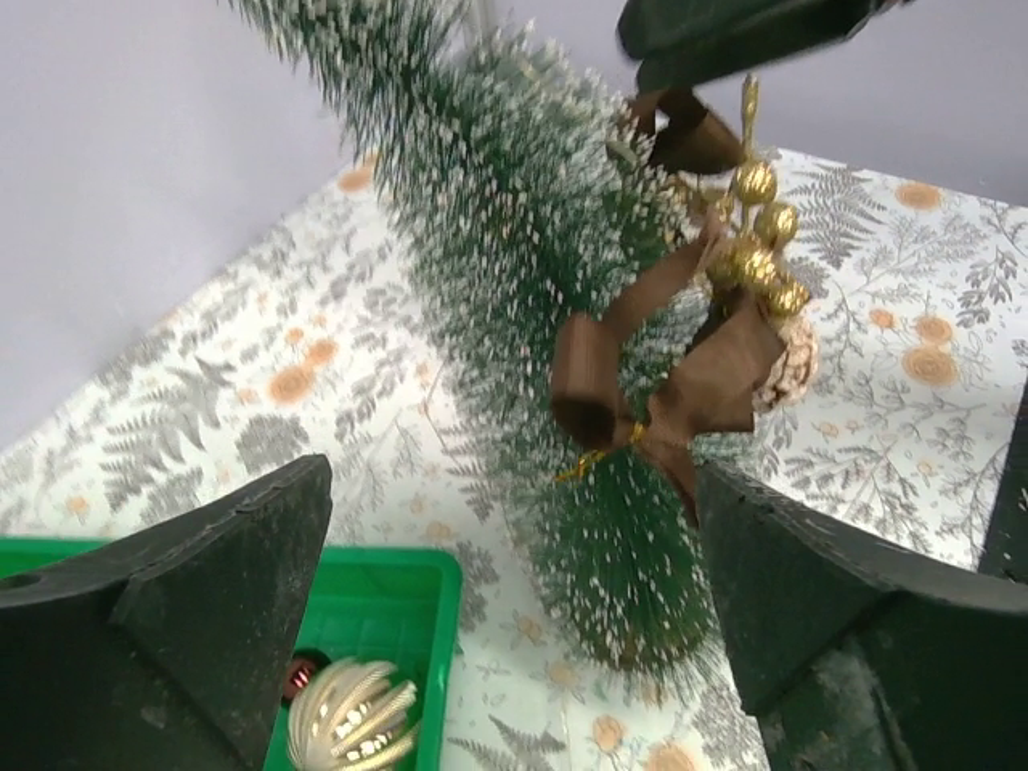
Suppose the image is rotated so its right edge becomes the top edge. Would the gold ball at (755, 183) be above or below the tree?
above
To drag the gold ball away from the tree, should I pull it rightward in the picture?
yes
